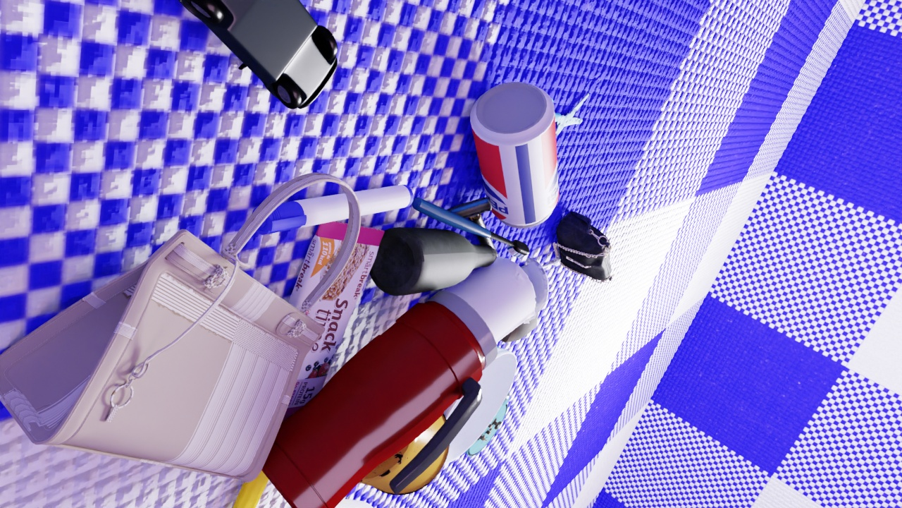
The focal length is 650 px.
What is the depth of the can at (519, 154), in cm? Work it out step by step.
Edges: (508, 82), (525, 227)
Physical span parallel to the image plane ≈ 13.1 cm
Span in pixels = √((525 - 508)² + (227 - 82)²) = 146 px
Distance = focal length × physical span / span in pixels = 650 × 13.1 / 146 = 58.3 cm
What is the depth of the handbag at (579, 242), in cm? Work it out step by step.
Edges: (569, 211), (609, 279)
Physical span parallel to the image plane ≈ 10.4 cm
Span in pixels = √((609 - 569)² + (279 - 211)²) = 79 px
Distance = focal length × physical span / span in pixels = 650 × 10.4 / 79 = 85.6 cm
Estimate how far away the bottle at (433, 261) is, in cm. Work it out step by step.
Edges: (374, 260), (495, 260)
Physical span parallel to the image plane ≈ 10.9 cm
Span in pixels = 495 - 374 = 121 px
Distance = focal length × physical span / span in pixels = 650 × 10.9 / 121 = 58.6 cm
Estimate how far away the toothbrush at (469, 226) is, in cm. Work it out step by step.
Edges: (412, 202), (529, 250)
Physical span parallel to the image plane ≈ 11.8 cm
Span in pixels = √((529 - 412)² + (250 - 202)²) = 126 px
Distance = focal length × physical span / span in pixels = 650 × 11.8 / 126 = 60.9 cm
